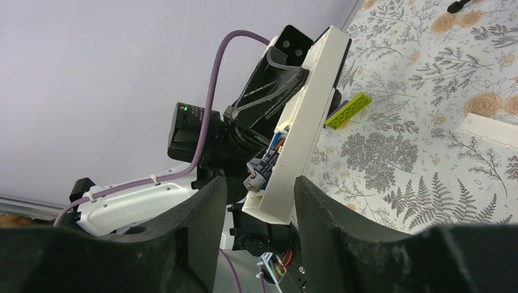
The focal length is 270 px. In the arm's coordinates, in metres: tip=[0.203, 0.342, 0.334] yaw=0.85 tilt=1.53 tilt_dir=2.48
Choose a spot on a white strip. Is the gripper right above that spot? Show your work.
White strip: at (490, 129)
Where the gripper would land: (269, 185)
Offset right in the picture ≈ 0.080 m
Offset up in the picture ≈ 0.151 m
Picture right, in the arm's axes = (cos(yaw), sin(yaw)) = (cos(0.85), sin(0.85)) = (0.660, 0.751)
Picture up, in the arm's axes = (-sin(yaw), cos(yaw)) = (-0.751, 0.660)
Move = offset right × picture right + offset up × picture up = 0.080 × (0.660, 0.751) + 0.151 × (-0.751, 0.660) = (-0.061, 0.160) m
New position = tip + move = (0.203, 0.342) + (-0.061, 0.160) = (0.142, 0.502) m
Length of the move = √((-0.061)² + 0.160²) = 0.171 m
Lined up (within 0.02 m)? 0.171 ≥ 0.02, so no
